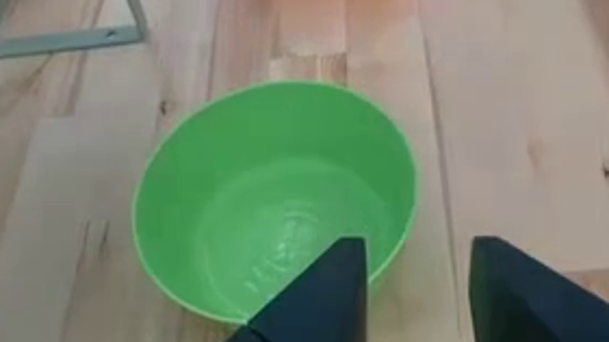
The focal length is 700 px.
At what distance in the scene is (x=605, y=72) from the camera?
355 mm

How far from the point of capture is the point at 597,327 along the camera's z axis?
7.2cm

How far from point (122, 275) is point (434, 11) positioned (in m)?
0.22

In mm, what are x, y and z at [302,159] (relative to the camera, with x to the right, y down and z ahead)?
(0, -6, 347)

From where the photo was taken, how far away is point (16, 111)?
0.41 meters

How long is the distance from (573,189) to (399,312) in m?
0.10

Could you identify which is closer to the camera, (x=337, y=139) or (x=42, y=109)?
(x=337, y=139)

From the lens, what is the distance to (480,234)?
31.4cm

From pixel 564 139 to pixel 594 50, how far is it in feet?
0.21

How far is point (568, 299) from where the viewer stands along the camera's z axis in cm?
8.1

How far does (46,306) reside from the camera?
1.089 ft

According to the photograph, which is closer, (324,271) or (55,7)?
(324,271)

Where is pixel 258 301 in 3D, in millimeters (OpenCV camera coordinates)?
(-19, 57, 313)

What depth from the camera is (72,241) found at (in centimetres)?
35.1

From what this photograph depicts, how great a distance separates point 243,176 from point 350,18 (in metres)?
0.13

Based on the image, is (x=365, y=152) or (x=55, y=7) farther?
(x=55, y=7)

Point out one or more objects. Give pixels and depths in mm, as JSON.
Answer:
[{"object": "green mini bowl", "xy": [274, 198], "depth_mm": 342}]

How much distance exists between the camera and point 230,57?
0.41 metres
